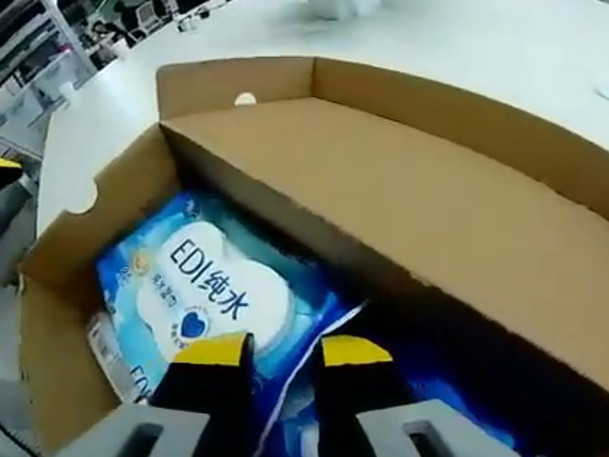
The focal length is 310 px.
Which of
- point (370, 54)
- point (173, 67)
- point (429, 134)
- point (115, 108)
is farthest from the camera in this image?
point (115, 108)

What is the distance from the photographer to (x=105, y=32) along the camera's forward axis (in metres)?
3.562

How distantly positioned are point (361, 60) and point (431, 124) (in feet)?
0.594

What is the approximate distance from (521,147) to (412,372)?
0.155m

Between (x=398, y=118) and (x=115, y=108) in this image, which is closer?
(x=398, y=118)

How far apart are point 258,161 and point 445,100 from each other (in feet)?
0.475

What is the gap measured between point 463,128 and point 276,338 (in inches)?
6.95

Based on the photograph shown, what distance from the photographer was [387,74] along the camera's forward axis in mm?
208

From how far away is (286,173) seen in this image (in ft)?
0.396

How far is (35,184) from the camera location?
1077 millimetres

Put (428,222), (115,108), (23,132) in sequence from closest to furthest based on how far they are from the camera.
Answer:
(428,222)
(115,108)
(23,132)

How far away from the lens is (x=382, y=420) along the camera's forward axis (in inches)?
2.28

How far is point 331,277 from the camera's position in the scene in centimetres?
12.6

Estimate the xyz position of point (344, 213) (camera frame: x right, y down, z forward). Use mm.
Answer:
(13, -5, 98)

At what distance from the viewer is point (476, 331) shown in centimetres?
7.2

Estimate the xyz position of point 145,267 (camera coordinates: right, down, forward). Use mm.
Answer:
(-104, 28, 182)

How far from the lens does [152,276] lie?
6.84 inches

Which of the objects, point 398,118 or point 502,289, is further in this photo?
point 398,118

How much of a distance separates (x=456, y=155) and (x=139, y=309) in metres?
0.212

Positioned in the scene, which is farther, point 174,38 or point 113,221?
point 174,38

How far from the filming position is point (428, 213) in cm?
10.4

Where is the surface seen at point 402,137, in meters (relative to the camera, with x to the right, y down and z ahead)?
(0.065, -0.058, 0.186)

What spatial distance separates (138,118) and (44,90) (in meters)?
1.765
